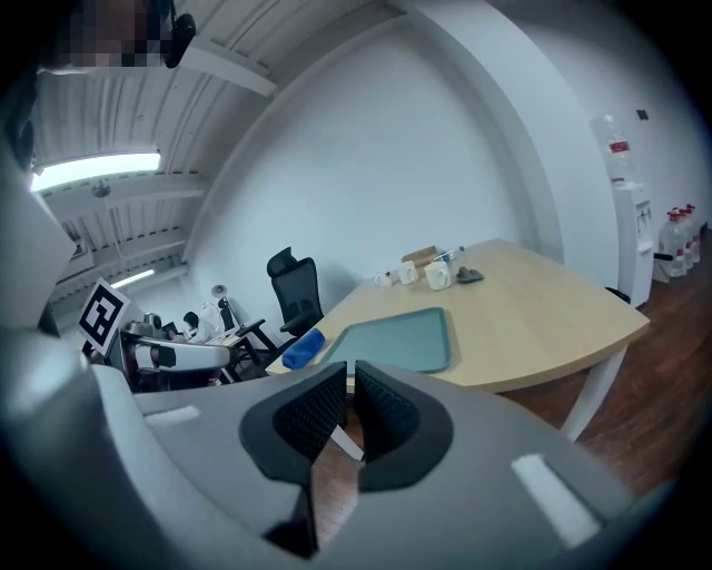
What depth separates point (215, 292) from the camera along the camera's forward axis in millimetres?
1183

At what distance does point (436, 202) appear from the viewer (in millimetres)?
934

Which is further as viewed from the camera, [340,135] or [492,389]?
[340,135]

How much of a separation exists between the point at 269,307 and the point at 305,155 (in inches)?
65.65

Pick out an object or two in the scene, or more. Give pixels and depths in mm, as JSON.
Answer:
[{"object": "cloth", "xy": [303, 349], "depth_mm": 492}, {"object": "tray", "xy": [402, 338], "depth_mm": 409}]

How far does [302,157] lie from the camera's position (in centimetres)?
116.4

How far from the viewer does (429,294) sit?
58.9 centimetres

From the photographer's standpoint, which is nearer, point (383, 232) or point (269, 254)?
point (383, 232)

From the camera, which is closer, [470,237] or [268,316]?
[470,237]

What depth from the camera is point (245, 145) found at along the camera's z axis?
132.0cm

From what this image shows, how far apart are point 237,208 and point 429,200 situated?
79.25 inches

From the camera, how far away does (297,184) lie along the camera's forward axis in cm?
126.3

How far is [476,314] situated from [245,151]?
7.663 feet

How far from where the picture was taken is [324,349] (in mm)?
525

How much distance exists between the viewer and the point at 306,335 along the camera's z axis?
540 mm

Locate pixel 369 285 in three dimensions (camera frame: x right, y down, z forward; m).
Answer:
(0.094, 0.031, 1.125)

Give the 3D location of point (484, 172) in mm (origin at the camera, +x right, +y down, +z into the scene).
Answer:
(767, -651, 746)

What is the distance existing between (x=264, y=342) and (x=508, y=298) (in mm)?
1448
